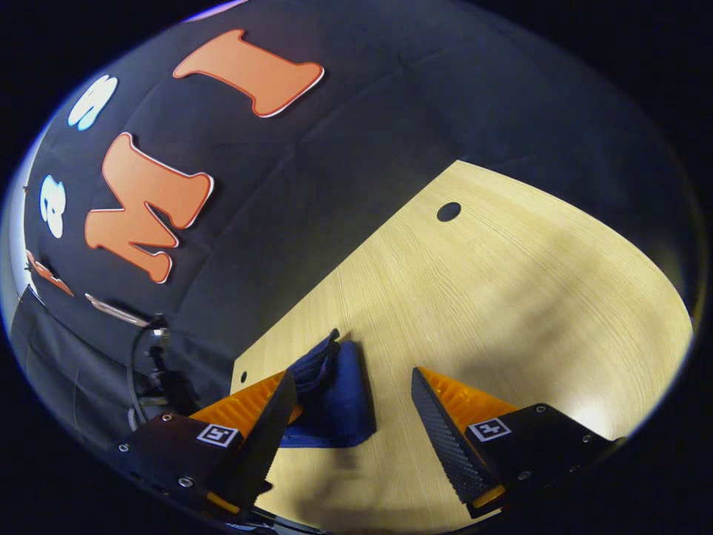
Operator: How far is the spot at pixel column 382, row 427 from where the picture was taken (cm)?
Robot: 25.9 cm.
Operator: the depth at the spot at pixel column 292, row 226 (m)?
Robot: 0.508 m.
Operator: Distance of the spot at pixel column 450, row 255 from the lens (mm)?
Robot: 361 mm.
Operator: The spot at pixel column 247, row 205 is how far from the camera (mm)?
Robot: 439 mm.
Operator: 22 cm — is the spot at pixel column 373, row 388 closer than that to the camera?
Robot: No.
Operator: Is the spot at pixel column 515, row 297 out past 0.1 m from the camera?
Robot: Yes.
